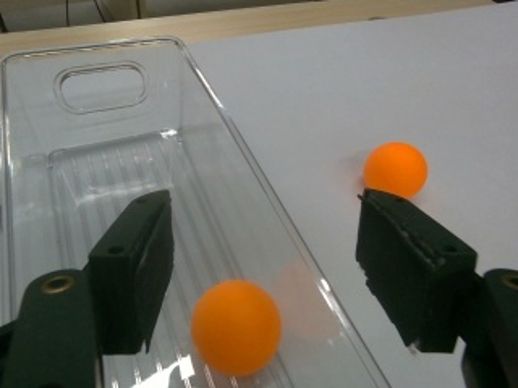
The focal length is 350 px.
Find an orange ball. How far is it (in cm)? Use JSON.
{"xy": [235, 319], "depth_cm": 14.5}
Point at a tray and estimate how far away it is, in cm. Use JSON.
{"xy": [118, 131], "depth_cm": 25.2}
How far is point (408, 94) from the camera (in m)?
0.331
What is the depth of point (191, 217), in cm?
22.1
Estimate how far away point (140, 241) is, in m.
0.076
